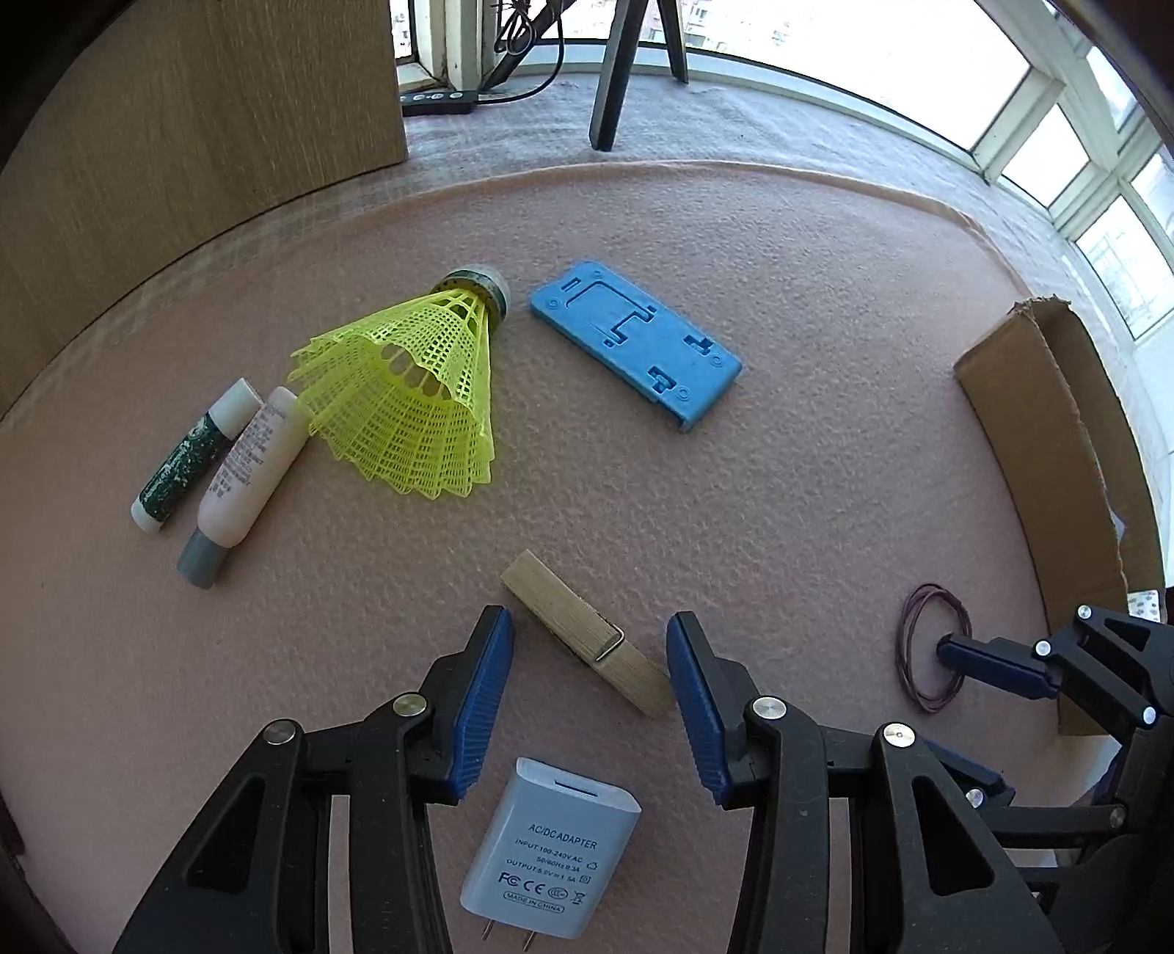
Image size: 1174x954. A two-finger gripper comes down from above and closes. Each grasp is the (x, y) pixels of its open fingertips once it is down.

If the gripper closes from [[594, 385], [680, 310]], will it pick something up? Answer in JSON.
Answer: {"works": true}

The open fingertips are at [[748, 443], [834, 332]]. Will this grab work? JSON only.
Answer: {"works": false, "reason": "misses"}

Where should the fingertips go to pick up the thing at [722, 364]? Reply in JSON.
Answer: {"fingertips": [[577, 383], [677, 300]]}

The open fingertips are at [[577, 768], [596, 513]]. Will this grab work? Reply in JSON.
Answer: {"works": false, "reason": "blocked"}

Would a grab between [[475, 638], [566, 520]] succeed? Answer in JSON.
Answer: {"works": true}

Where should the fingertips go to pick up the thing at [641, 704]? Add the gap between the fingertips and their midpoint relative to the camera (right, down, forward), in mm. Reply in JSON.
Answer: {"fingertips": [[547, 681], [630, 594]], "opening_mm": 35, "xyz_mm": [0, 39, 124]}

